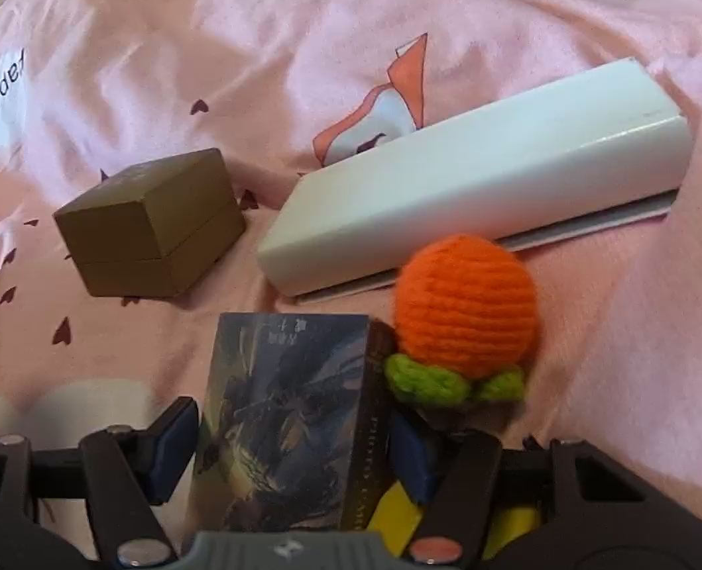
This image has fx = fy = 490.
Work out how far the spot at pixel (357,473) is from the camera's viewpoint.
Somewhere near 4.0 inches.
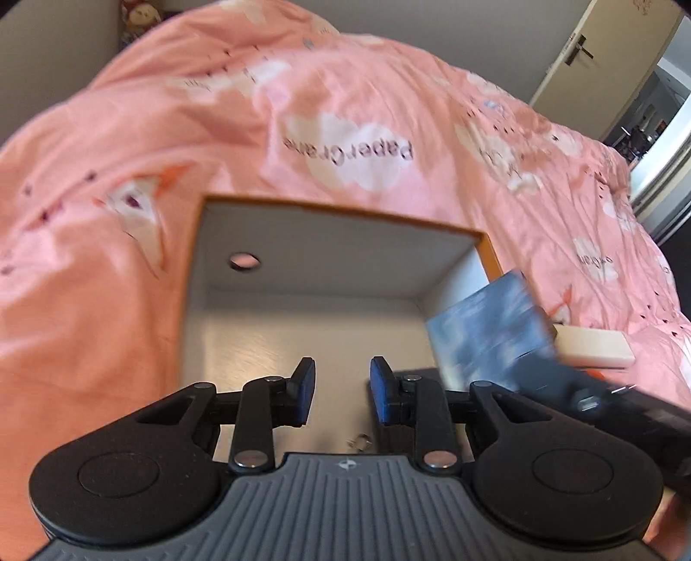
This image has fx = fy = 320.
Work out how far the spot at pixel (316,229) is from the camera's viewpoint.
Somewhere near 8.7 inches.
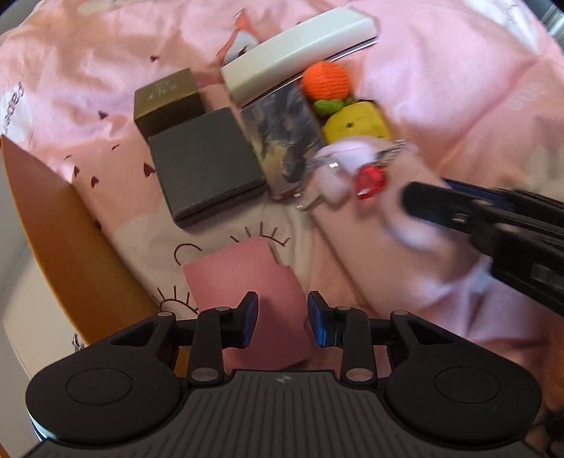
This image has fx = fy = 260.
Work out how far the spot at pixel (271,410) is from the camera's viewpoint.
Somewhere near 1.9 inches.
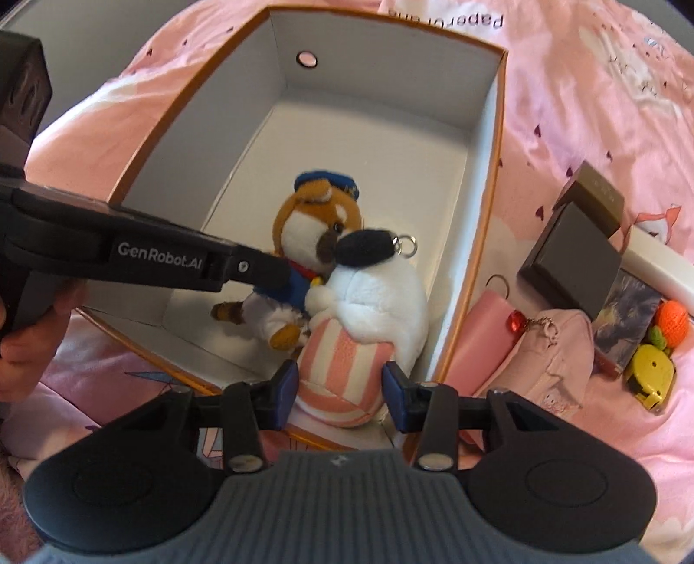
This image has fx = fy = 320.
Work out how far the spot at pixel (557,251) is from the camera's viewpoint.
Somewhere near 8.3 inches.
